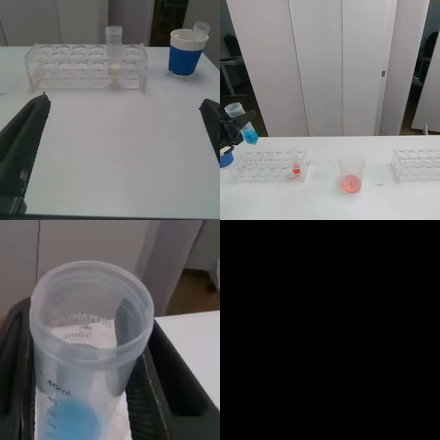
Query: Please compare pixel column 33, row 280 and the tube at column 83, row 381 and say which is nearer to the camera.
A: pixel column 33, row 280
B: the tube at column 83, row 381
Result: B
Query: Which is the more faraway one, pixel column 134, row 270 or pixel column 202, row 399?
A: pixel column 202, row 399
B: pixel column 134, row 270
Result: B
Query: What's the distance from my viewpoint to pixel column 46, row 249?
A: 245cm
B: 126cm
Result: B
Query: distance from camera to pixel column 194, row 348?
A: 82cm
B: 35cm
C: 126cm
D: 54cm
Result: D
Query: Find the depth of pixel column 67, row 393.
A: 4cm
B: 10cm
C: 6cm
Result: B
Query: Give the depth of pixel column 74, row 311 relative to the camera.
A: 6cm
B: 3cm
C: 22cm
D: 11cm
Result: D
